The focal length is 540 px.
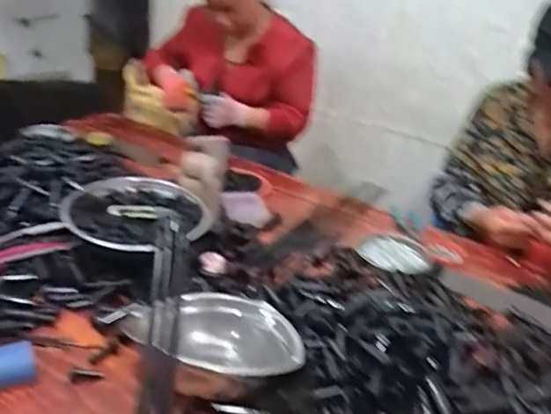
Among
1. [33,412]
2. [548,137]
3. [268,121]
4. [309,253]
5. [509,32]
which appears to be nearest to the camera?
[33,412]

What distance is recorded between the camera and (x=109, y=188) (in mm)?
911

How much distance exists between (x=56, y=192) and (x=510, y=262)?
85.5 centimetres

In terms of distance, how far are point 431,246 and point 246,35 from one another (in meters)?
0.830

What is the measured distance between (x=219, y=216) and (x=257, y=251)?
0.097 meters

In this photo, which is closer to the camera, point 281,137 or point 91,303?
point 91,303

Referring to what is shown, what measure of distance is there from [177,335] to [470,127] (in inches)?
37.98

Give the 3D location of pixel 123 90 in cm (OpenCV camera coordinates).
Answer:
(-73.1, -56.1, 258.7)

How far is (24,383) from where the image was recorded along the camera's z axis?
0.629m

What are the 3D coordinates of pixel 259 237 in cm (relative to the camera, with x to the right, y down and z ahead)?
(-3.1, 5.7, 100.9)

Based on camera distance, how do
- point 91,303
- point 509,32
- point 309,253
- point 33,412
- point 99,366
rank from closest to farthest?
point 33,412
point 99,366
point 91,303
point 309,253
point 509,32

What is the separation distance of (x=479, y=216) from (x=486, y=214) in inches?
0.60

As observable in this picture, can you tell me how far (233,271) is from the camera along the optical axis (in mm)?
874

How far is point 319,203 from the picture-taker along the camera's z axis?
1177mm

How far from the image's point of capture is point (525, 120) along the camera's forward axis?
1.258 m

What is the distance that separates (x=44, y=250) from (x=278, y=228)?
43.5cm

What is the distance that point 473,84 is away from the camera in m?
2.068

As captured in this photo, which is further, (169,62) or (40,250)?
(169,62)

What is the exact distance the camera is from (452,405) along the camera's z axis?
611mm

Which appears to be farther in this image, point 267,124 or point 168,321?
point 267,124

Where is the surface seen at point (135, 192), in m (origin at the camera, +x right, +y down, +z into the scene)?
(-0.242, -0.025, 0.930)

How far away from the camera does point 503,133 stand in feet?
4.233

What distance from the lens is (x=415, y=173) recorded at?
1.983m
